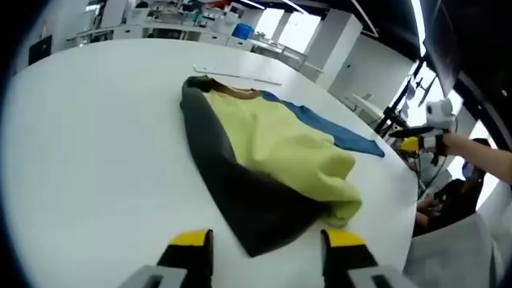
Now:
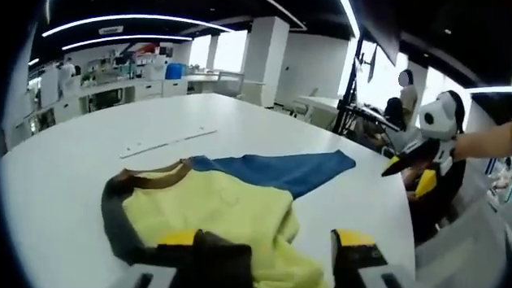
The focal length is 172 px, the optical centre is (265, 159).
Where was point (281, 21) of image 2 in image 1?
[356, 20]
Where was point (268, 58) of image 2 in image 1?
[334, 49]
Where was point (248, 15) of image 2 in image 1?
[325, 3]
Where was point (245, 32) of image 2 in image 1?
[319, 18]
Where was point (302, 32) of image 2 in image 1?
[373, 37]
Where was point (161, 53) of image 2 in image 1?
[232, 11]
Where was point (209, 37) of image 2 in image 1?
[282, 11]
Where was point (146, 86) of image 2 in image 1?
[212, 36]
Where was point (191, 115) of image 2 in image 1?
[259, 67]
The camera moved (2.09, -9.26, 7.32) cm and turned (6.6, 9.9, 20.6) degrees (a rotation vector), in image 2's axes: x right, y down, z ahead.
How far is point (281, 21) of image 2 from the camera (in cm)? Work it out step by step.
Match in image 1: (356, 20)
Lens distortion: too large to triangulate
Depth ~ 341.2 cm
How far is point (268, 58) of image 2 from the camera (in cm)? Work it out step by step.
Match in image 1: (334, 49)
Lens distortion: too large to triangulate
Depth ~ 375.7 cm
